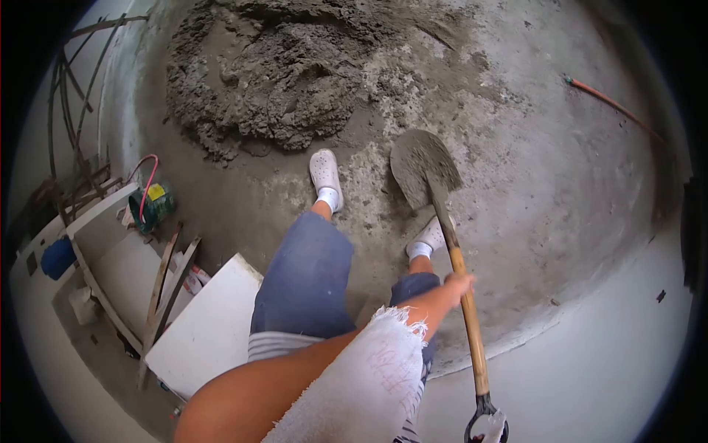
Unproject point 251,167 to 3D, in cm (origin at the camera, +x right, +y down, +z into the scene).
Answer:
(-50.4, -33.6, 99.4)

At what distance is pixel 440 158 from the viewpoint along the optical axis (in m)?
0.701

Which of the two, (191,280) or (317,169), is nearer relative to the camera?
(317,169)

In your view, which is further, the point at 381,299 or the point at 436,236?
the point at 381,299

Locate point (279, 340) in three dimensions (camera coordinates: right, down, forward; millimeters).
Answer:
(-156, 217, 418)

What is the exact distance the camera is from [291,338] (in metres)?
0.421

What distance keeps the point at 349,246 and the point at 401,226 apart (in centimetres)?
34.4

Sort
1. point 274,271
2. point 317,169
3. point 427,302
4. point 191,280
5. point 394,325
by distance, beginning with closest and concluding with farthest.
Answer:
1. point 394,325
2. point 427,302
3. point 274,271
4. point 317,169
5. point 191,280

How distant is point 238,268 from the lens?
124.2 centimetres

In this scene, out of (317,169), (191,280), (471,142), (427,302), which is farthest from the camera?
(191,280)

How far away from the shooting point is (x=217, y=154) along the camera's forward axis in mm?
954

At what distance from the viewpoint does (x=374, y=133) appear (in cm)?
78.4

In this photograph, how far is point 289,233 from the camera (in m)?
0.565

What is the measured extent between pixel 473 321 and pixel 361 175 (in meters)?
0.660

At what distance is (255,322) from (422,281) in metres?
0.486

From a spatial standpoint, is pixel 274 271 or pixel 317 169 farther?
pixel 317 169

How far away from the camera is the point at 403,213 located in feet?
3.013

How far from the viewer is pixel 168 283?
1149 millimetres

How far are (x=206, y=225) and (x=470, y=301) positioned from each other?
1615 mm

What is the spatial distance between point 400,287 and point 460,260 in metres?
0.237

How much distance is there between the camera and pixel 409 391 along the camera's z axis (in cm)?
13.7

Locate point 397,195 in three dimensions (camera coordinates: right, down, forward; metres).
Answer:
(0.172, -0.161, 0.880)

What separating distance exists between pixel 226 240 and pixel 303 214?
1.007m
